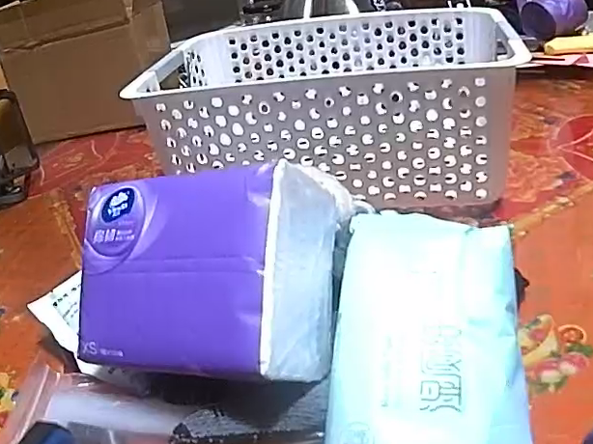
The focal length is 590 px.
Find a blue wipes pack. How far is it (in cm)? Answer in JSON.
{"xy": [423, 374], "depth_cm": 24.9}
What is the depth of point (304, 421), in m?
0.271
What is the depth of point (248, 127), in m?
0.414
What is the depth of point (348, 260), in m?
0.291
